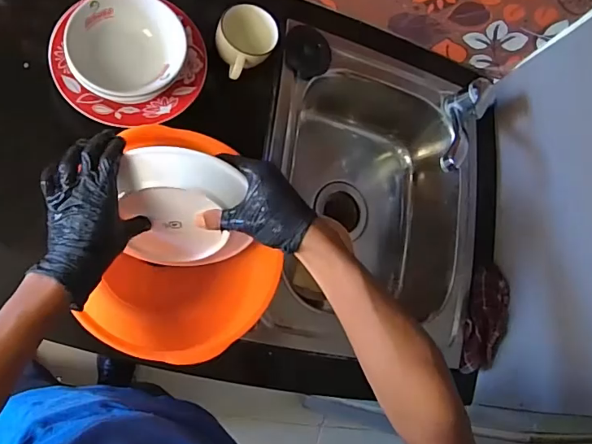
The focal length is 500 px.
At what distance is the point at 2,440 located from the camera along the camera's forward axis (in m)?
0.45

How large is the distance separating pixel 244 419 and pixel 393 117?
1007 millimetres

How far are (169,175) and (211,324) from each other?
0.637 ft

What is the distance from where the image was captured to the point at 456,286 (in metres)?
0.81

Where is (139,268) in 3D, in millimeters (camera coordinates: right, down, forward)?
(-205, 64, 644)

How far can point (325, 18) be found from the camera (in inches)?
33.13

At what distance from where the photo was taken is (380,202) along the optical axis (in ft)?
3.30

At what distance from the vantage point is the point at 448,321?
792 millimetres

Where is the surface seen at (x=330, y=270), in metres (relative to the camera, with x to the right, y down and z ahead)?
(0.035, 0.048, 0.498)

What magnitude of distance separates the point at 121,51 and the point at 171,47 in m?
0.07

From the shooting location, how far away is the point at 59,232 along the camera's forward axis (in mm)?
440

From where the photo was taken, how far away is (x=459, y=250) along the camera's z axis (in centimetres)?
82.2

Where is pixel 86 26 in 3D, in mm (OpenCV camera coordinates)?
(-267, -256, 578)

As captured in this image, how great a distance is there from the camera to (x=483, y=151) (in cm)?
89.8

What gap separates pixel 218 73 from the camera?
0.79 metres
